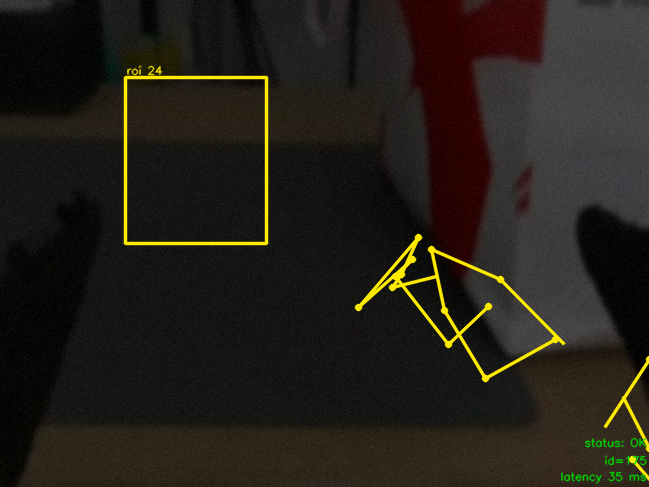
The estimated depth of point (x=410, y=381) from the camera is 33.3 cm.
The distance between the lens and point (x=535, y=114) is 31.6 cm.
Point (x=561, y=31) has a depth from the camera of 30.8 cm.
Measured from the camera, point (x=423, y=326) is 37.5 cm away.
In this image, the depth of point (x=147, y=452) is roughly 28.1 cm.
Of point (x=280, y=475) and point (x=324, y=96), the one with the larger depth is point (x=324, y=96).
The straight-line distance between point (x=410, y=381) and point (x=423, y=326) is 4.8 cm.
